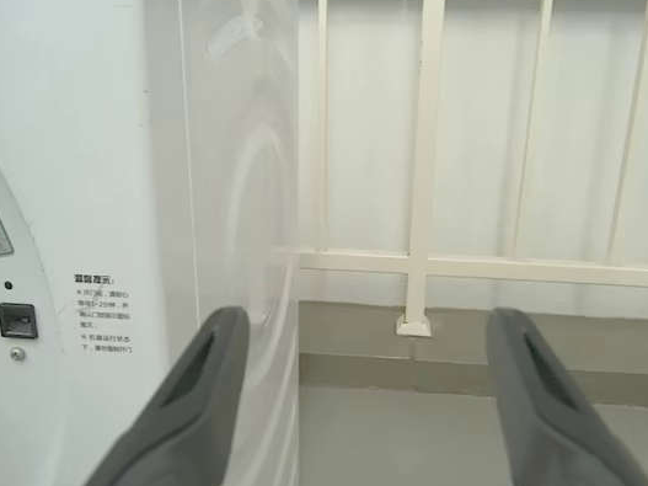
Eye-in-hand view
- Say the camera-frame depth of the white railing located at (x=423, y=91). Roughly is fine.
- 1.2 meters
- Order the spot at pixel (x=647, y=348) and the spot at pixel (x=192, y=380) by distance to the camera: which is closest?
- the spot at pixel (x=192, y=380)
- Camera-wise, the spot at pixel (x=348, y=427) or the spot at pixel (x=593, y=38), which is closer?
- the spot at pixel (x=348, y=427)
